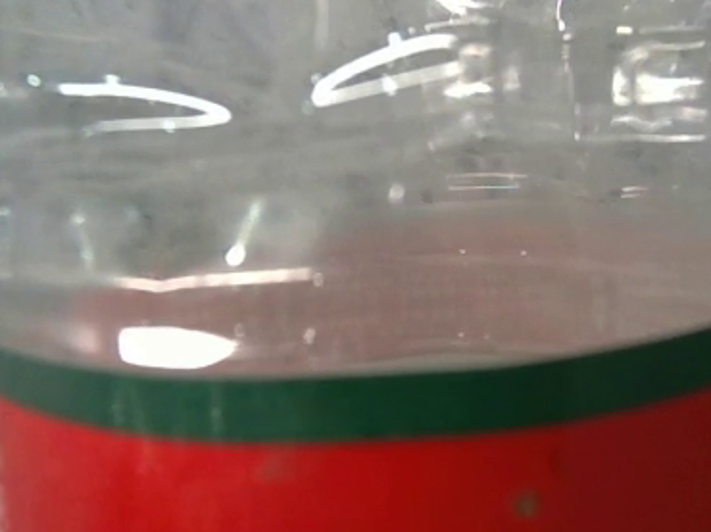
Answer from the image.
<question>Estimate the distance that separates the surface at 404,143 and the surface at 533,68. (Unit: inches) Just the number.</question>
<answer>1.9</answer>
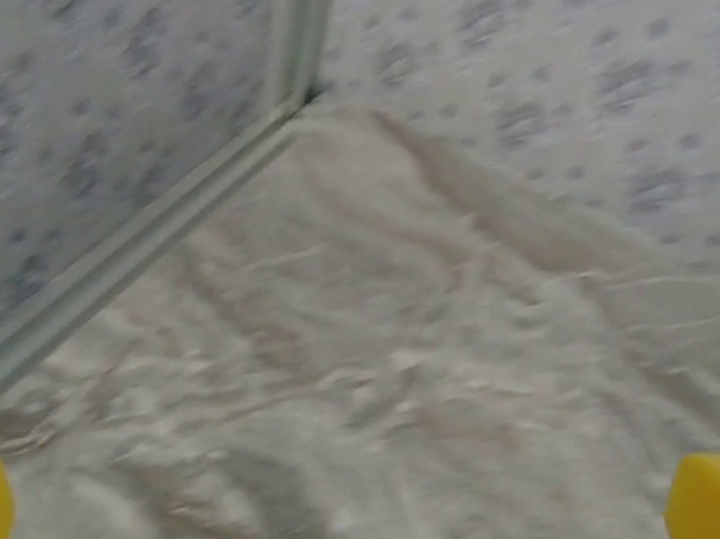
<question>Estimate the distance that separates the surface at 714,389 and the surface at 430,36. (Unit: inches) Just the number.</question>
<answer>12.9</answer>
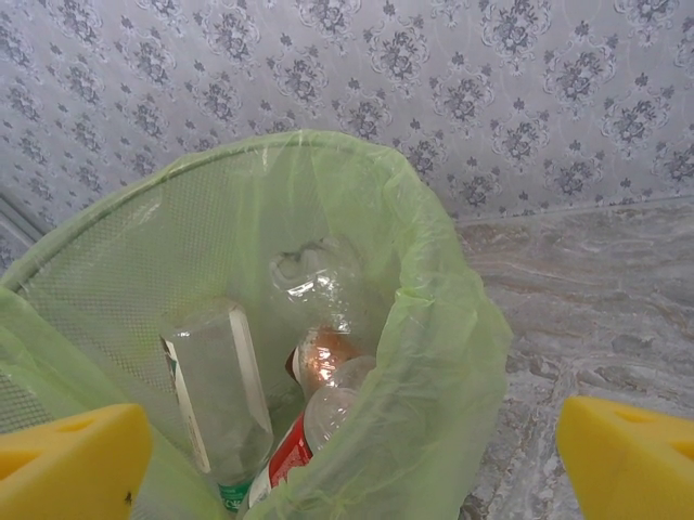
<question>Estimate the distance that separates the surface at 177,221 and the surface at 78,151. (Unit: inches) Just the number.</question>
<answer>17.5</answer>
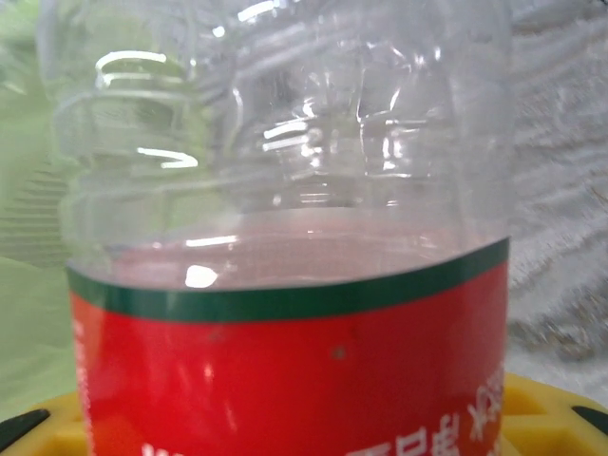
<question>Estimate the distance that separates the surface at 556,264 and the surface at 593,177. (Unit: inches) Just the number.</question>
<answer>3.6</answer>
